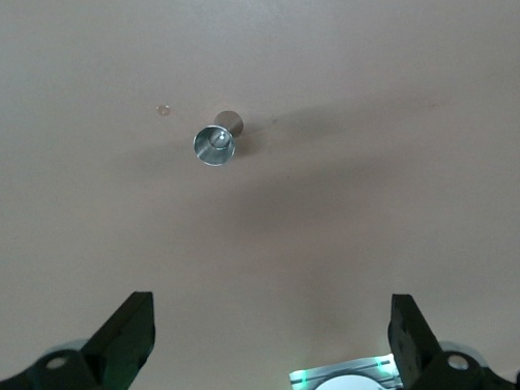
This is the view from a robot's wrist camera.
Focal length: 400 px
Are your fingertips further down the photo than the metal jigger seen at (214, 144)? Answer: yes
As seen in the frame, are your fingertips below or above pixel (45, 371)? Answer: above
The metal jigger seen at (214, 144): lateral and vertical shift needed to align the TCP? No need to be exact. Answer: 0.09 m left, 0.04 m up
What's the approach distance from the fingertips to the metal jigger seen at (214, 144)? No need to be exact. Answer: 0.31 m
